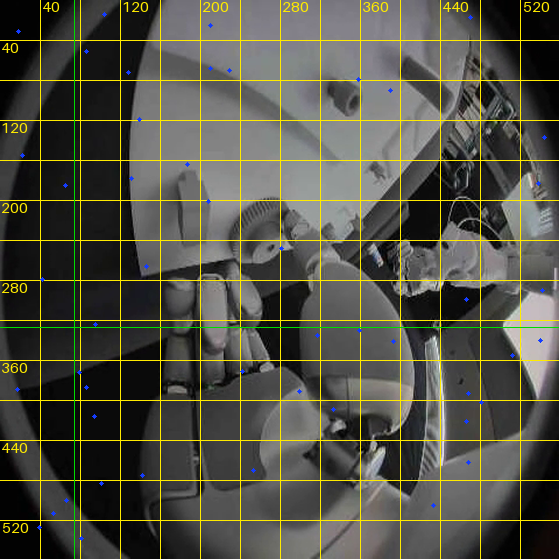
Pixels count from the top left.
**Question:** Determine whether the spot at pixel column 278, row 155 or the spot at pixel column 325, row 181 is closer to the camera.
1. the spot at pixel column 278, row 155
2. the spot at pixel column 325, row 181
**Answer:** 1

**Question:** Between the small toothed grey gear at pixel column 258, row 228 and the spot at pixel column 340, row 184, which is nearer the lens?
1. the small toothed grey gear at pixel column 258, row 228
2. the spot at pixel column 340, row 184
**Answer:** 1

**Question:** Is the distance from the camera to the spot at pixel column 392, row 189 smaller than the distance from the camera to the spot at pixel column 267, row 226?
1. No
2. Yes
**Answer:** 1

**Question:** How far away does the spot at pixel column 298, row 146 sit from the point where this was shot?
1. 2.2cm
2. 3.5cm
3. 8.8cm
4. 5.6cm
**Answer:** 3

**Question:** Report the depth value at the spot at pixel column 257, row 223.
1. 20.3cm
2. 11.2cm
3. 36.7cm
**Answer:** 2

